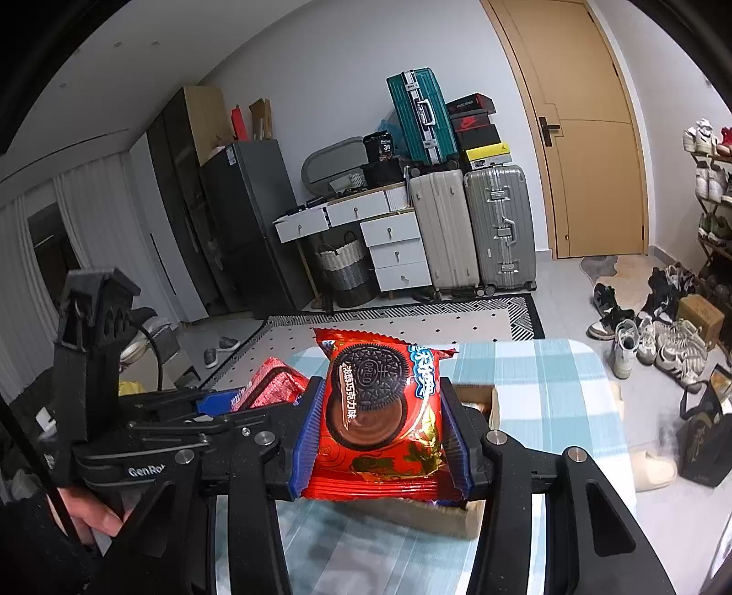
camera depth of the spot at column 431, row 261 ... 5.5 ft.
the red Oreo packet at column 379, row 412 compared to the spot at column 589, row 277, nearer ... The red Oreo packet at column 379, row 412.
depth at the spot at column 589, row 321 ... 3.6 ft.
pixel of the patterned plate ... Not in frame.
